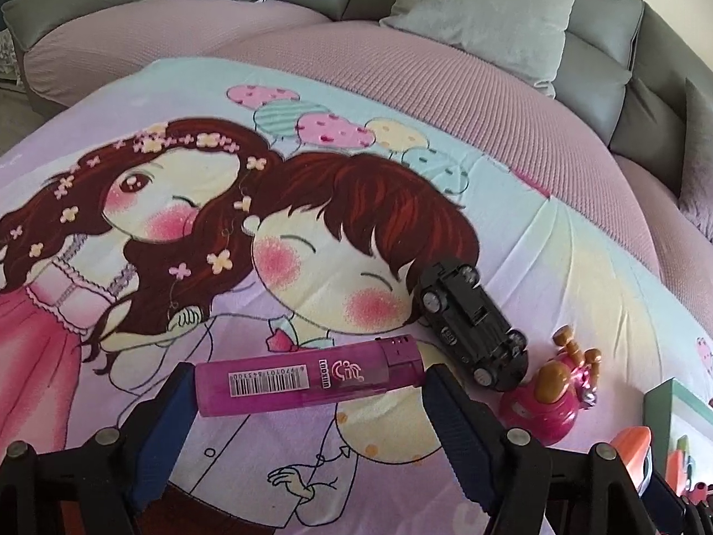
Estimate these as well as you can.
How much is the width of the magenta lighter at (x=300, y=378)? Measure in cm.
1.9 cm
How far back from the lens is the magenta lighter at (x=300, y=378)?
Options: 10.6 cm | 19.5 cm
10.6 cm
Work out how far the magenta lighter at (x=300, y=378) is from the cartoon-print cloth at (x=339, y=508).
Options: 6.4 cm | 3.2 cm | 1.6 cm | 0.8 cm
6.4 cm
